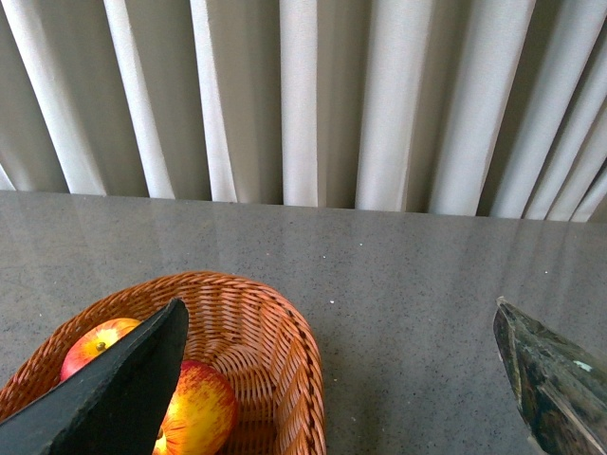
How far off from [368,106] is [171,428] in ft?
1.681

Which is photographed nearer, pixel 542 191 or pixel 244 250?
pixel 244 250

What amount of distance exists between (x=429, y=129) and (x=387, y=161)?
8.4 centimetres

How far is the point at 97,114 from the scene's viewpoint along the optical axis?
0.655m

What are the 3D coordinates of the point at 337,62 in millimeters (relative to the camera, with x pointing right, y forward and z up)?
(51, 568, 257)

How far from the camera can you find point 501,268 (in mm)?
532

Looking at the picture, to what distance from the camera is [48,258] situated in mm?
551

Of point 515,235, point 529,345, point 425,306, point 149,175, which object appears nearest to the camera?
point 529,345

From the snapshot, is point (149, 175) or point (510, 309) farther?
point (149, 175)

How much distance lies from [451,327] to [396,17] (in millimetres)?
410

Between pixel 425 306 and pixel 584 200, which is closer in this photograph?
pixel 425 306

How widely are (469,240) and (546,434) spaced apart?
0.558 meters

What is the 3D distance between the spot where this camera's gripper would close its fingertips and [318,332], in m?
0.339

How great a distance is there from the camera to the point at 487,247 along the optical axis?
1.889 ft

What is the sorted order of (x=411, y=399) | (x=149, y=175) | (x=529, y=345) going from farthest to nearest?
(x=149, y=175), (x=411, y=399), (x=529, y=345)

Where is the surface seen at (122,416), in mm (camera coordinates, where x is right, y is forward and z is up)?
(-34, 71, -35)

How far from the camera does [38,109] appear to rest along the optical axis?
66.6cm

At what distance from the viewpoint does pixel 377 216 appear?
0.656 meters

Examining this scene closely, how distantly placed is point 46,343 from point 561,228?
0.722 meters

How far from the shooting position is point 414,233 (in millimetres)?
610

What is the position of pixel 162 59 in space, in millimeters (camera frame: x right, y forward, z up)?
(-220, 587, 272)

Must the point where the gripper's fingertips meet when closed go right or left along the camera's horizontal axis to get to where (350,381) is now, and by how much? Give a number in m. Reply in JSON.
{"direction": "right", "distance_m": 0.038}

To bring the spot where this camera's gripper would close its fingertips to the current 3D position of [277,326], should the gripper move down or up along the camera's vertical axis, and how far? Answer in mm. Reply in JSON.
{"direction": "down", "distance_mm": 66}

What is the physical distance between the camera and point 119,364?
72 millimetres

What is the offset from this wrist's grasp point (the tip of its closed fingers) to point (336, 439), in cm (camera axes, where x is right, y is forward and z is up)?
(1.9, 22.1, -15.6)

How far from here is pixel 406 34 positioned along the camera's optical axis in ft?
1.690

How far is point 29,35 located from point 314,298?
0.567 meters
